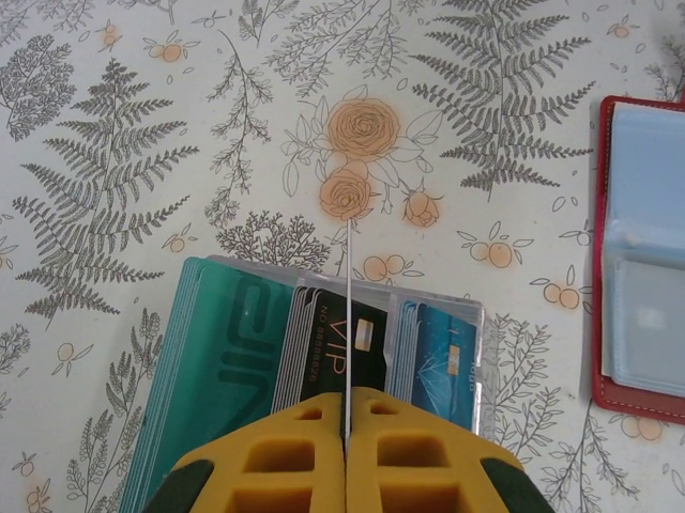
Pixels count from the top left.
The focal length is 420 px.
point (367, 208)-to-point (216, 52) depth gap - 3.6cm
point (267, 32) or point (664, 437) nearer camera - Point (664, 437)
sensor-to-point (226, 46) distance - 25.4cm
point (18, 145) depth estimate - 24.2cm
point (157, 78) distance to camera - 25.0cm
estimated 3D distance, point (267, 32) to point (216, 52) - 3.3cm
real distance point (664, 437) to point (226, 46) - 30.1cm
